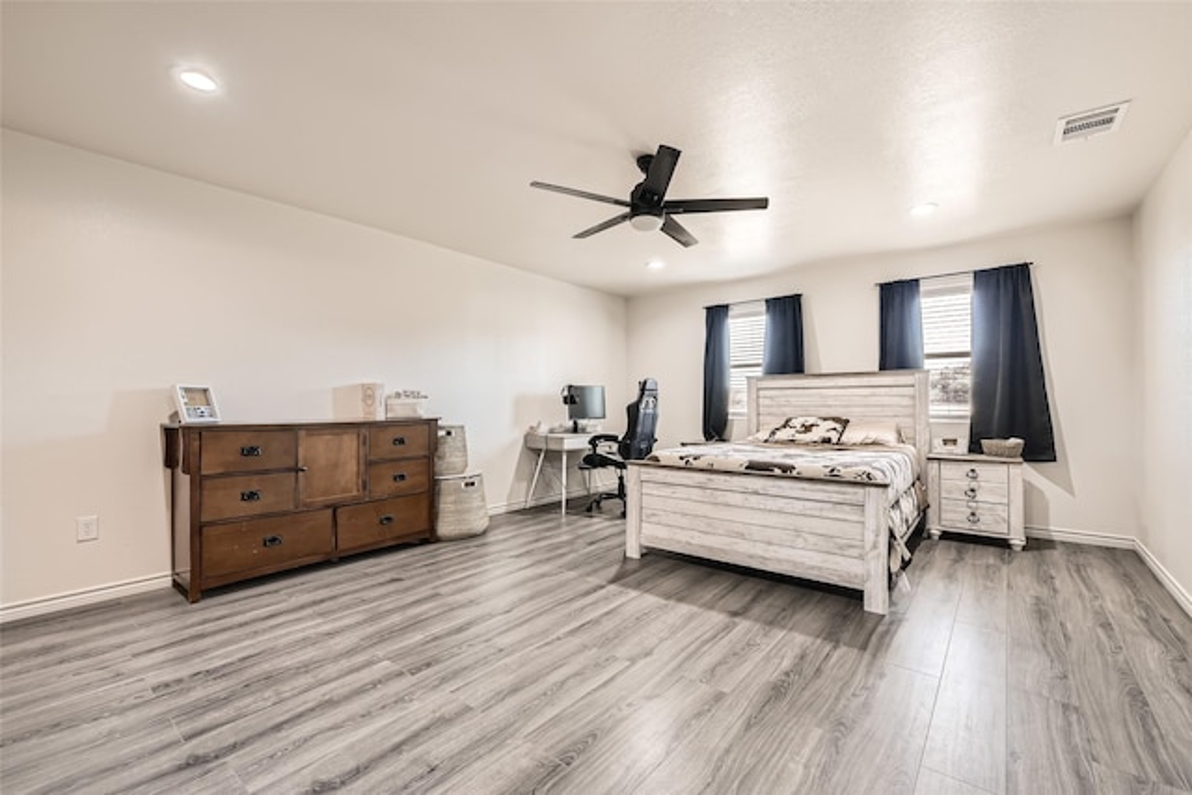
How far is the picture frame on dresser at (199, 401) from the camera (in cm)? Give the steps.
Opposite edges: (175, 404), (217, 404)
Physical size ≈ 25.8 cm
Apparent size = 217 - 175 = 42 px
Focal length ≈ 490 px
Distance = focal length * physical size / apparent size = 490 * 25.8 / 42 = 301.0 cm
